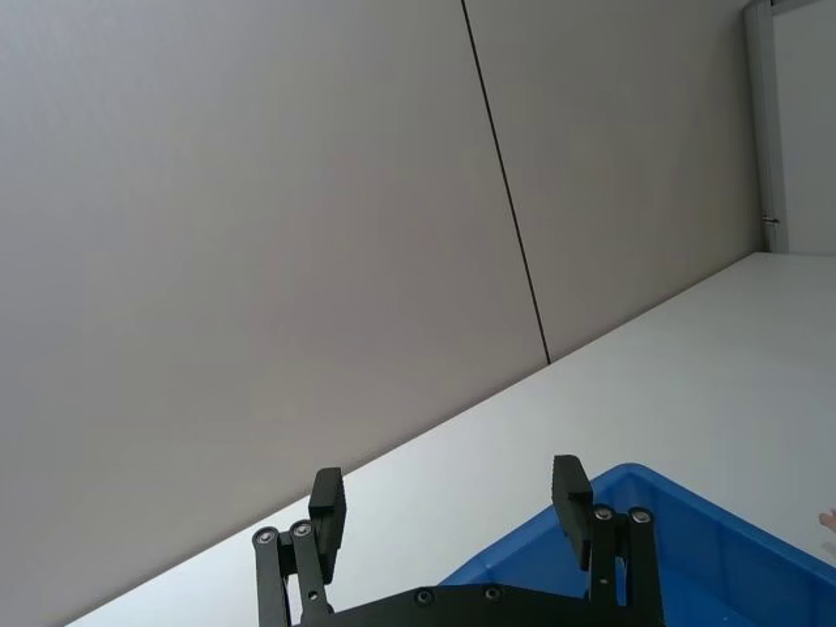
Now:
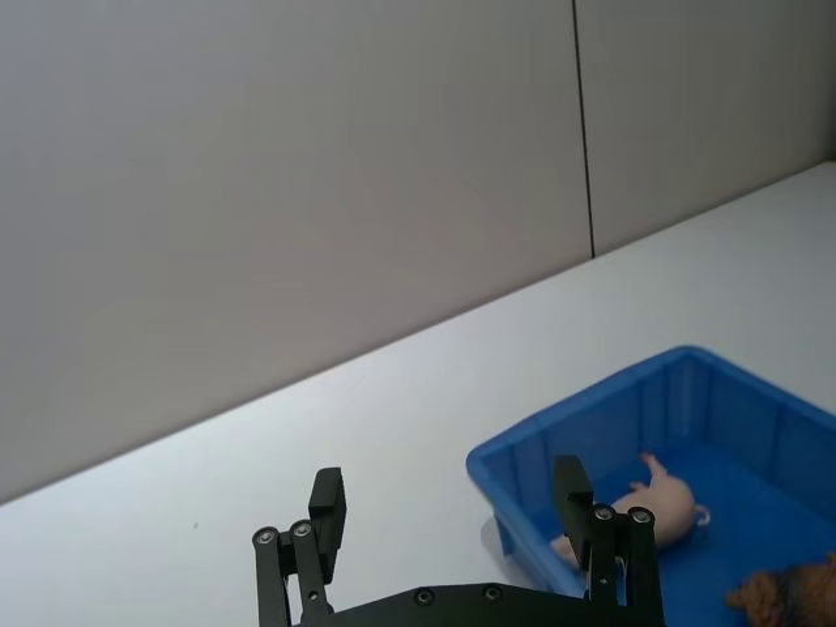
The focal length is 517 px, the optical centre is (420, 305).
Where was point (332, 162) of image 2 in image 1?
[280, 303]
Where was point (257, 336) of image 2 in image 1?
[212, 481]
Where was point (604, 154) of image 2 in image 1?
[542, 269]
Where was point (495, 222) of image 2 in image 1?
[446, 342]
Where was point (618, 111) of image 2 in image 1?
[550, 229]
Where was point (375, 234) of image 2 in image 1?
[327, 366]
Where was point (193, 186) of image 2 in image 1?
[143, 339]
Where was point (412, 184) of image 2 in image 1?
[360, 316]
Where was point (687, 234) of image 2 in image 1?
[633, 334]
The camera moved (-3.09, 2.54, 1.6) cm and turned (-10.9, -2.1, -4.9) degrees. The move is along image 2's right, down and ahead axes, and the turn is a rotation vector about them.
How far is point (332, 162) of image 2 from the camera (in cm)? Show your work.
Same point in image 1: (280, 303)
Lens distortion: small
Corrected for the turn = (280, 303) rotated by (10.9, 2.1, 4.9) degrees = (302, 193)
Parallax in y = 193 - 162 = 31 px
Pixels from centre = 193 - 305 = -112 px
Depth = (focal length * move down - pixels from centre * move ahead) / parallax = (517 * 2.54 - (-112) * 1.6) / 31 = (1313.18 - (-179.2)) / 31 = 1492.38 / 31 = 48.1 cm
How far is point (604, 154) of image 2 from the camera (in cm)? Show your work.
Same point in image 1: (542, 269)
Lens distortion: small
Corrected for the turn = (542, 269) rotated by (10.9, 2.1, 4.9) degrees = (573, 179)
Parallax in x = 573 - 604 = -31 px
Pixels from centre = 573 - 420 = 153 px
Depth = (focal length * move right - pixels from centre * move ahead) / parallax = (517 * (-3.09) - 153 * 1.6) / (-31) = (-1597.53 - 244.8) / (-31) = -1842.33 / (-31) = 59.4 cm
